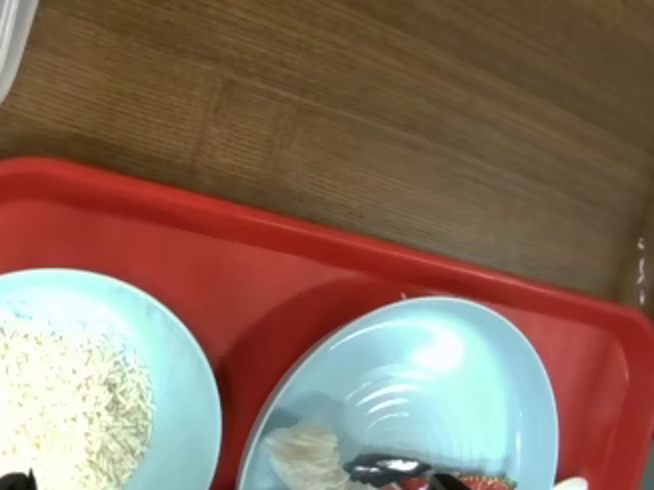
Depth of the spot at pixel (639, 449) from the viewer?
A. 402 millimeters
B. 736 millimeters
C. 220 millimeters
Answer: A. 402 millimeters
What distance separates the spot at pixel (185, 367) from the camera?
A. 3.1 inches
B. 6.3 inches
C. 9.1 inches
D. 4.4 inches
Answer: C. 9.1 inches
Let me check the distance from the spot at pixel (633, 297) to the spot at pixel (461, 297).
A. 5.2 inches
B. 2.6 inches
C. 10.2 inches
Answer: A. 5.2 inches
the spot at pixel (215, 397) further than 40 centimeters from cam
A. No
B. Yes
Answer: A. No
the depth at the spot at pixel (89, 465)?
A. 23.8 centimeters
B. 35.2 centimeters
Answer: A. 23.8 centimeters
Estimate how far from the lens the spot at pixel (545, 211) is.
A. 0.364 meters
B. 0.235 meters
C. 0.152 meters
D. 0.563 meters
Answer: A. 0.364 meters
